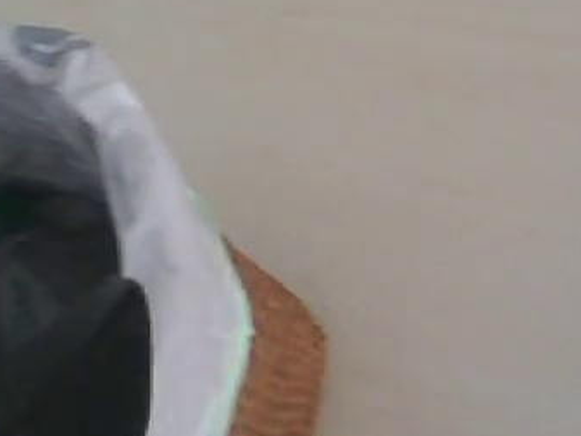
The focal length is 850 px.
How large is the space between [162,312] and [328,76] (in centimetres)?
32.3

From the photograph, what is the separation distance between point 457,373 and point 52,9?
409 mm

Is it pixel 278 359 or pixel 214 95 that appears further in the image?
pixel 214 95

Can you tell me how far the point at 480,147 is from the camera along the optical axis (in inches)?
19.85

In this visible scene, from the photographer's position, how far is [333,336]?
498mm

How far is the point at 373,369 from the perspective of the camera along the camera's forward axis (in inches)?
19.08

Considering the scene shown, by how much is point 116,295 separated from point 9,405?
0.085 feet

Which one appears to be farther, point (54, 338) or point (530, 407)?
point (530, 407)

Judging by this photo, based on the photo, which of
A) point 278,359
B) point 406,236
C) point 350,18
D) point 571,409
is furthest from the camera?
point 350,18

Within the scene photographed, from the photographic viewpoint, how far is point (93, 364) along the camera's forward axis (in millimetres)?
105

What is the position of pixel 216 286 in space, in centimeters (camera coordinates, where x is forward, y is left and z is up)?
(29.6, 2.4, -2.3)

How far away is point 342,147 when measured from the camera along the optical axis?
0.536 meters

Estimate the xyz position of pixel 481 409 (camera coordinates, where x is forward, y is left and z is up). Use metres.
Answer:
(0.458, -0.101, -0.101)

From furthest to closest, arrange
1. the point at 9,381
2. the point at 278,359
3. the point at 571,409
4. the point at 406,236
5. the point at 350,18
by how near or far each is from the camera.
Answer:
1. the point at 350,18
2. the point at 406,236
3. the point at 571,409
4. the point at 278,359
5. the point at 9,381

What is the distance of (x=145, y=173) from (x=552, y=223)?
27.5 cm

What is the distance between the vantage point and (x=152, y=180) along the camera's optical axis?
281 millimetres

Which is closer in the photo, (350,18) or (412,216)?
(412,216)

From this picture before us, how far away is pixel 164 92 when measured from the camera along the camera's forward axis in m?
0.596

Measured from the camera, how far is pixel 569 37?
0.507 metres

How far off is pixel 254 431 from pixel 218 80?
28.1 centimetres

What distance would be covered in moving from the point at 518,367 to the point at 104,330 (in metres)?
0.385

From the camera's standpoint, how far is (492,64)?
1.702ft

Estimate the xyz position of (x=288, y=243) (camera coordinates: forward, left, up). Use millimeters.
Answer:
(526, 1, -15)
